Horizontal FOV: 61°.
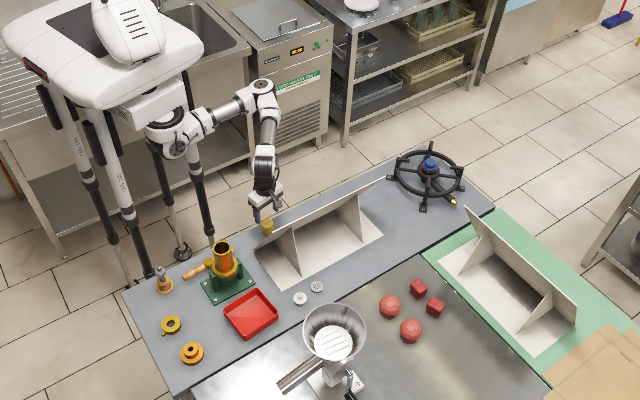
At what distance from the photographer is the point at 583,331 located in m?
1.67

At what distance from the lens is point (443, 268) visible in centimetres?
180.5

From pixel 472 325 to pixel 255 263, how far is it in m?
0.72

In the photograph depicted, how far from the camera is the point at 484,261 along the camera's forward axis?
5.991 ft

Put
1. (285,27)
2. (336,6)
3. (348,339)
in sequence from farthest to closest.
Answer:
(336,6) → (285,27) → (348,339)

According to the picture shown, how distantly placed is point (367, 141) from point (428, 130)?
435 millimetres

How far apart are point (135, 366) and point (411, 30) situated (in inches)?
97.85

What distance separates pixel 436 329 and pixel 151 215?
1.94 metres

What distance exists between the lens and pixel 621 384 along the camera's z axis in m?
1.55

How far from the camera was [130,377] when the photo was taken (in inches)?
95.47

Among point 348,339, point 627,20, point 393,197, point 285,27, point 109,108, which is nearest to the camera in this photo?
point 348,339

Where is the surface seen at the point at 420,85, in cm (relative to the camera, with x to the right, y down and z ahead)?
(67.4, -76.8, 361.7)

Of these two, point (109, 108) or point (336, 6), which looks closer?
point (109, 108)

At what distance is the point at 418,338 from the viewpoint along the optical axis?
1.62m

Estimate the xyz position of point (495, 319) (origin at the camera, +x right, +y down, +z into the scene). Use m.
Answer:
(0.546, 0.372, 1.680)

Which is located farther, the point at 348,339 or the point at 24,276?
the point at 24,276

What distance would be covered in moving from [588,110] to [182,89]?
10.382ft

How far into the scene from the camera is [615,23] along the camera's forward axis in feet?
14.91

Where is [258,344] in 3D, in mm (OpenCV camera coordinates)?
(-183, 429, 1602)

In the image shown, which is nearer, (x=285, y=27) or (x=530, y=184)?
(x=285, y=27)

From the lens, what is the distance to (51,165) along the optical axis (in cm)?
240.8

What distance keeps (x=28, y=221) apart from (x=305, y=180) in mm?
1574

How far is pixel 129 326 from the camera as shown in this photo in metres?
2.59
